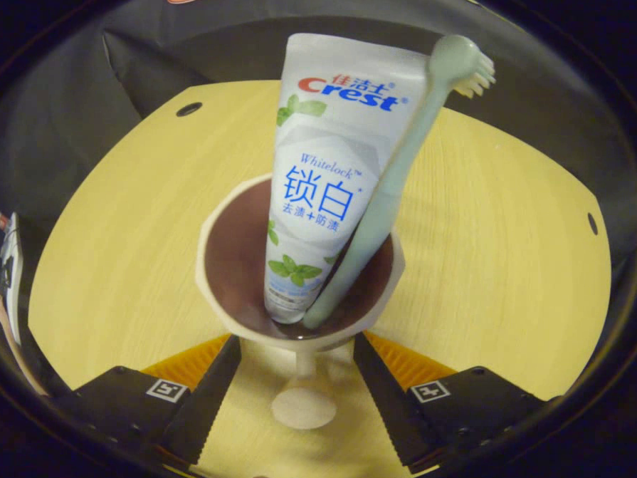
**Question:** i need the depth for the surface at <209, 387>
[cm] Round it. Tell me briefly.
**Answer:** The distance between the lens and the surface at <209, 387> is 7cm.

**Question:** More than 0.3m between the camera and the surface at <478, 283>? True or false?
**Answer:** false

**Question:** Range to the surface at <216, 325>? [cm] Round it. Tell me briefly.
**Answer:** The surface at <216, 325> sits 16cm from the camera.

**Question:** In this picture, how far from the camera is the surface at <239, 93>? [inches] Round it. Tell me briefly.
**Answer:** The camera is separated from the surface at <239, 93> by 12in.

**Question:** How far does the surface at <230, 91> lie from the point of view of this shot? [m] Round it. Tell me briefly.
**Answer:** Seen from the camera, the surface at <230, 91> lies at a depth of 0.32m.

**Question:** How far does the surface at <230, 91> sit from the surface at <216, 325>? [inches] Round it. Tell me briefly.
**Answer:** Straight-line distance, the surface at <216, 325> to the surface at <230, 91>: 17in.

